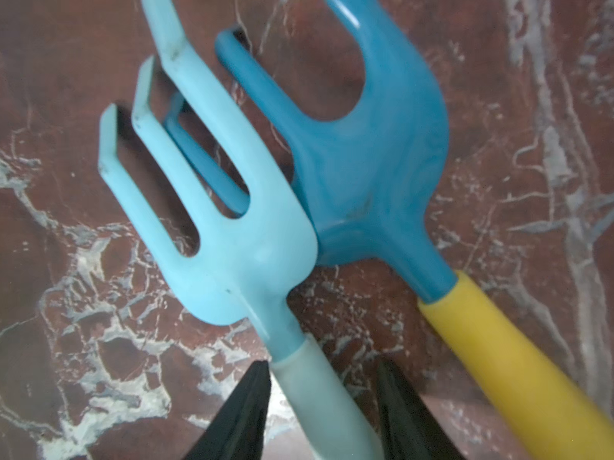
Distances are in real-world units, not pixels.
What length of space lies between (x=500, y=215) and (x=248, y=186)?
8.2cm

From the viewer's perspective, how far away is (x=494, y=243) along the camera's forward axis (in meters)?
0.083

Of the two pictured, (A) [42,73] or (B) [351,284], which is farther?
(A) [42,73]

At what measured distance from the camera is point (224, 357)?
0.375 feet

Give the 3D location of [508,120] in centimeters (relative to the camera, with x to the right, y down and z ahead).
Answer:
(6.5, -3.3, 7.9)

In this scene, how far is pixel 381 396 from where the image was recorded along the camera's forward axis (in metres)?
0.089

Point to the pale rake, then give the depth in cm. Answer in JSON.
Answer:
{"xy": [218, 239], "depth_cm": 8.5}

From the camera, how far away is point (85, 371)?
0.135 meters

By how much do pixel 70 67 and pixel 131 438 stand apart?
0.164 meters

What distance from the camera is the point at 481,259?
0.278 ft

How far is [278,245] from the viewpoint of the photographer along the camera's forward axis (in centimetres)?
8.1

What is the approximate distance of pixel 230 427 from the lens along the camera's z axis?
66 mm

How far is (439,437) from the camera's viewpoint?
6.0 centimetres

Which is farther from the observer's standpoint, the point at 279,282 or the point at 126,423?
the point at 126,423

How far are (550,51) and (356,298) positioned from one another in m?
0.096

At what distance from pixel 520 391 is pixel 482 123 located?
0.245 feet

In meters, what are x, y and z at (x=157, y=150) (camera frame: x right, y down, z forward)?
(-0.050, -0.025, 0.090)

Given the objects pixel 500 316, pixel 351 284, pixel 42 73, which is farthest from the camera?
pixel 42 73
